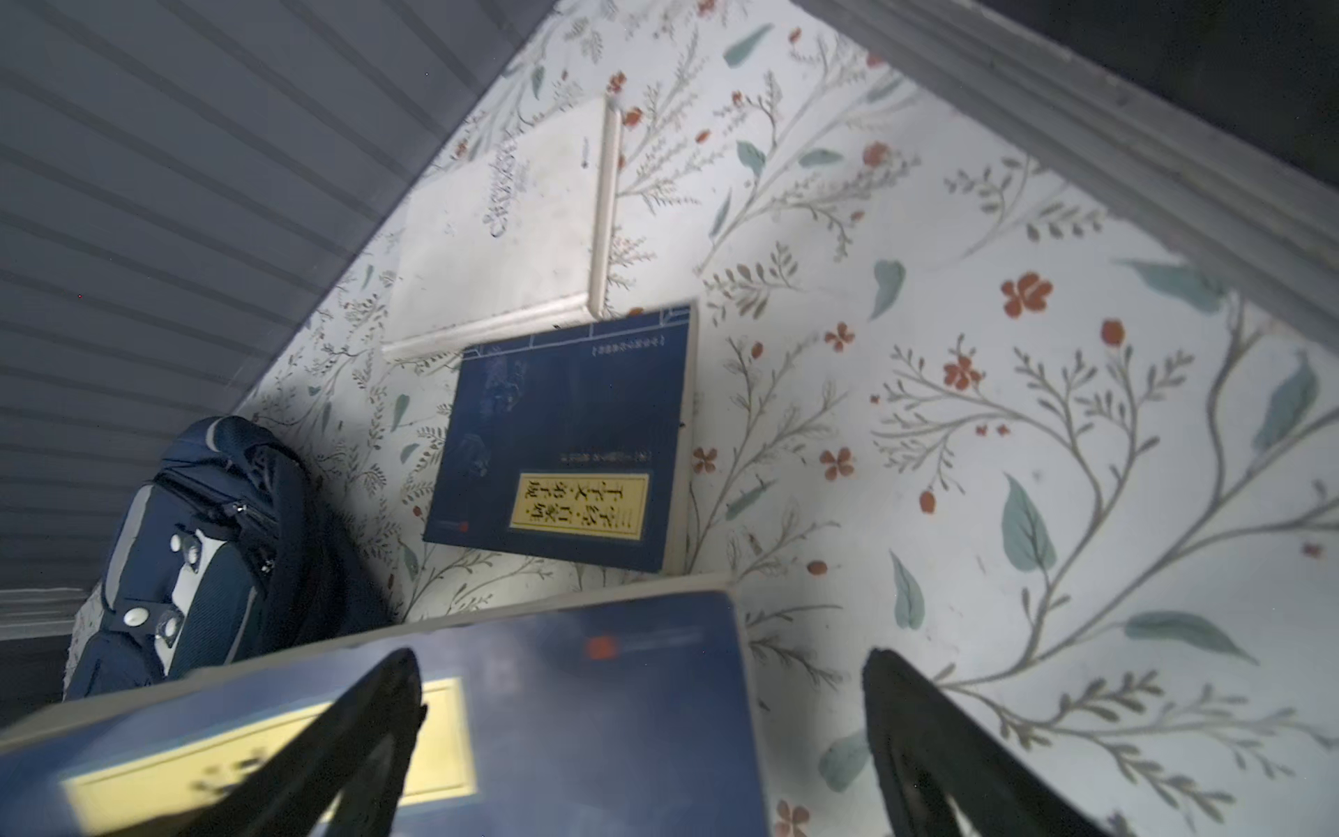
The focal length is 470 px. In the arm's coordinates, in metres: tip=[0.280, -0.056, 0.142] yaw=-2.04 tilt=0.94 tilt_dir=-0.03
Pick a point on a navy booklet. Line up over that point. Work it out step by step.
Navy booklet: pixel (569, 434)
Going straight down, the gripper lands at: (708, 656)
Offset right in the picture ≈ -0.115 m
Offset up in the picture ≈ 0.095 m
Picture right, in the arm's axes = (cos(yaw), sin(yaw)) = (cos(-2.04), sin(-2.04)) = (-0.452, -0.892)
Picture up, in the arm's axes = (-sin(yaw), cos(yaw)) = (0.892, -0.452)
Move = offset right · picture right + offset up · picture up = -0.115 · (-0.452, -0.892) + 0.095 · (0.892, -0.452) = (0.137, 0.060) m
Target = tip + move = (0.280, -0.056) + (0.137, 0.060) = (0.417, 0.004) m
Length of the move = √(0.137² + 0.060²) = 0.150 m
Lined up to begin with (within 0.02 m)? 0.150 ≥ 0.02, so no
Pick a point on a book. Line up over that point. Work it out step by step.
Book: pixel (509, 231)
Going straight down, the gripper lands at: (708, 656)
Offset right in the picture ≈ -0.169 m
Offset up in the picture ≈ 0.243 m
Picture right, in the arm's axes = (cos(yaw), sin(yaw)) = (cos(-2.04), sin(-2.04)) = (-0.452, -0.892)
Picture up, in the arm's axes = (-sin(yaw), cos(yaw)) = (0.892, -0.452)
Move = offset right · picture right + offset up · picture up = -0.169 · (-0.452, -0.892) + 0.243 · (0.892, -0.452) = (0.293, 0.041) m
Target = tip + move = (0.280, -0.056) + (0.293, 0.041) = (0.573, -0.015) m
Length of the move = √(0.293² + 0.041²) = 0.296 m
Lined up to begin with (within 0.02 m)? 0.296 ≥ 0.02, so no
